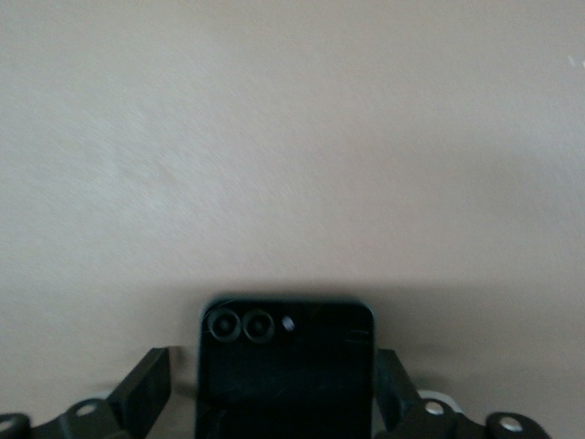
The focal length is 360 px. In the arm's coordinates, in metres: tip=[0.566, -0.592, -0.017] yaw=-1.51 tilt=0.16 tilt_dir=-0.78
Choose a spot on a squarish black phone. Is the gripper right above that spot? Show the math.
Squarish black phone: pixel (285, 367)
Spot straight below the gripper: (273, 357)
Offset right in the image ≈ 0.004 m
Offset up in the image ≈ 0.003 m
Image right, in the arm's axes = (cos(yaw), sin(yaw)) = (cos(-1.51), sin(-1.51)) = (0.061, -0.998)
Image up, in the arm's axes = (-sin(yaw), cos(yaw)) = (0.998, 0.061)
Move = offset right × image right + offset up × image up = 0.004 × (0.061, -0.998) + 0.003 × (0.998, 0.061) = (0.003, -0.004) m
Goal = tip + move = (0.566, -0.592) + (0.003, -0.004) = (0.569, -0.596) m
Length of the move = √(0.003² + (-0.004)²) = 0.005 m
Lined up (within 0.02 m)? 0.005 < 0.02, so yes
